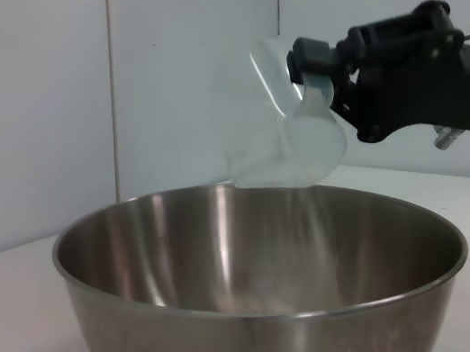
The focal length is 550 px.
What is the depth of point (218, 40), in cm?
81.6
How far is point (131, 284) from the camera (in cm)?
33.6
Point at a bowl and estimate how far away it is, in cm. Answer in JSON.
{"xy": [256, 279], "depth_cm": 38.1}
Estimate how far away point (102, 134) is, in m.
0.65
